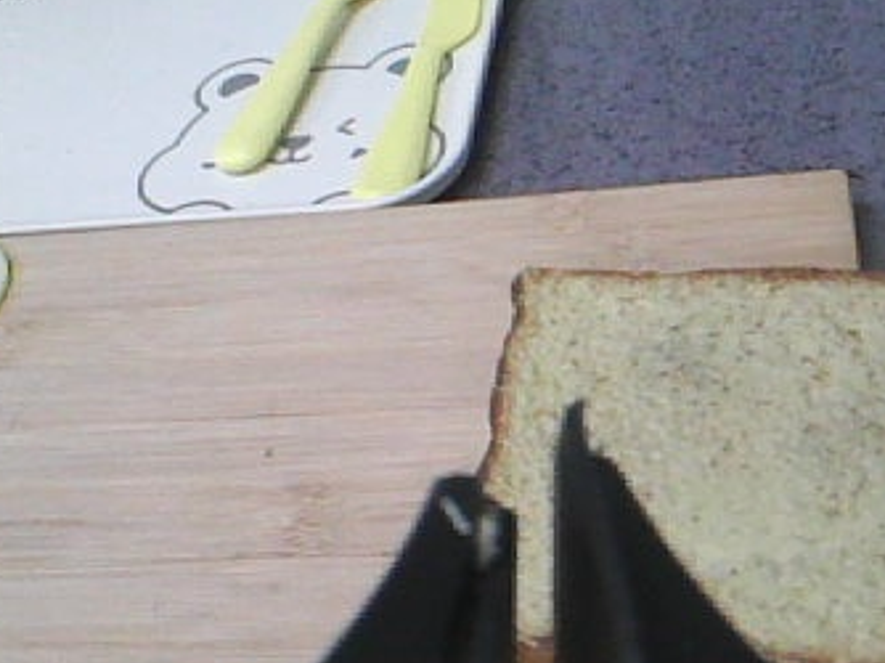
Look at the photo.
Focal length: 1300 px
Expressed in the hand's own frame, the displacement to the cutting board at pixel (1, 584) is 132 millimetres left, 136 millimetres down and 180 millimetres forward.
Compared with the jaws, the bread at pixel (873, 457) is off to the right.
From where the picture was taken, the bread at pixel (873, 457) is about 292 millimetres away.
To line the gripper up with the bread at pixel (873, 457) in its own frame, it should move 78 millimetres right and 83 millimetres down.
